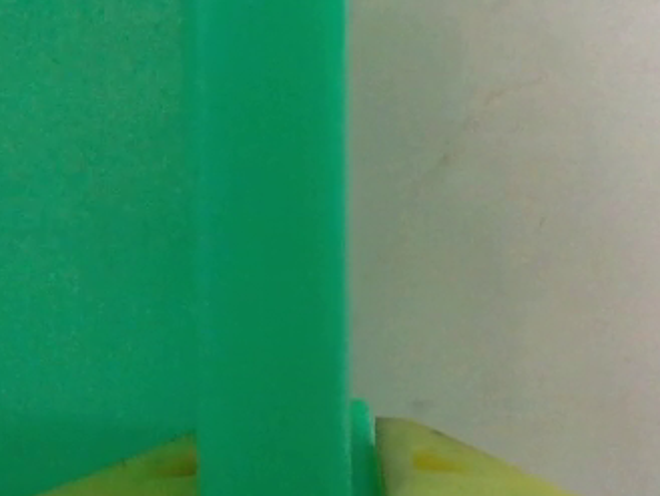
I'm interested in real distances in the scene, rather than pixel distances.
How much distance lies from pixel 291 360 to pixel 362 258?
0.249 ft

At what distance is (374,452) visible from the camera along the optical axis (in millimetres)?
86

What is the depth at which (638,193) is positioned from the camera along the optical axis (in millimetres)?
127

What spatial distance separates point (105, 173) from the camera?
0.12 meters

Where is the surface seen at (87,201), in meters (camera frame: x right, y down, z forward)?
(-0.038, -0.007, 0.120)

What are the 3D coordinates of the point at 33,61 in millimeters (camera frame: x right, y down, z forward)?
(-45, -28, 116)

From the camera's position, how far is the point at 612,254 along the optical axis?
0.13m

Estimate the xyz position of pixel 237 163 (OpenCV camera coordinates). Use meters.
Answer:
(-0.006, -0.006, 0.053)

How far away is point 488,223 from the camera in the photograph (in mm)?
129

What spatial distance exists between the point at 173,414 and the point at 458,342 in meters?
0.05

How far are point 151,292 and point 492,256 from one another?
5.5 centimetres

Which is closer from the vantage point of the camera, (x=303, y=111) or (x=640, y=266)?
(x=303, y=111)

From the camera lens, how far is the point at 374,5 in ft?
0.40

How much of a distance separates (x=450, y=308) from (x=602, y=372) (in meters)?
0.03

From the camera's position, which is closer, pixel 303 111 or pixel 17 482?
pixel 303 111

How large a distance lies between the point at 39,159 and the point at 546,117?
3.14 inches

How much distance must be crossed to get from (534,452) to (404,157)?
54mm

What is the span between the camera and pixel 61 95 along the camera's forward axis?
11.7cm

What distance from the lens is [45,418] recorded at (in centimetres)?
12.5

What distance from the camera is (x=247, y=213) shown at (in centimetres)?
5.3

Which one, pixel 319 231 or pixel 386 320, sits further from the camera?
pixel 386 320
